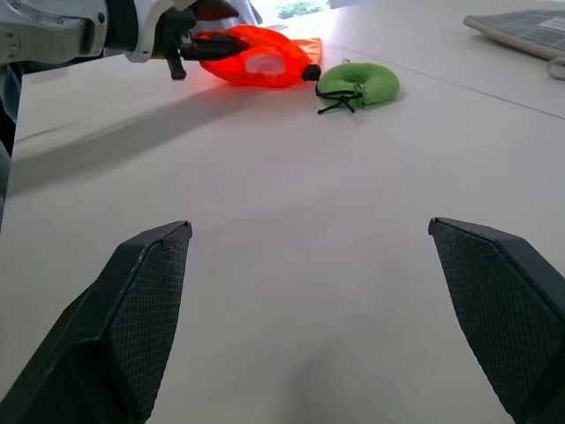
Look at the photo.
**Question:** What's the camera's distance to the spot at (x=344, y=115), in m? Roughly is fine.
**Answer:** Somewhere near 0.31 metres.

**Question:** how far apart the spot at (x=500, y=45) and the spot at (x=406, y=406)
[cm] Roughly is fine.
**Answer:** That's roughly 46 centimetres.

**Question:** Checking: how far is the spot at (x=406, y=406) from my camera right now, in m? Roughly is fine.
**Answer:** Depth: 0.10 metres.

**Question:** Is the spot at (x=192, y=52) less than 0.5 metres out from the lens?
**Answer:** Yes.

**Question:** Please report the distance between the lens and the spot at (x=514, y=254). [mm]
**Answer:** It's about 69 millimetres away.

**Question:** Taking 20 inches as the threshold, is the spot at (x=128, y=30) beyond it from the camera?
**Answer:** No.

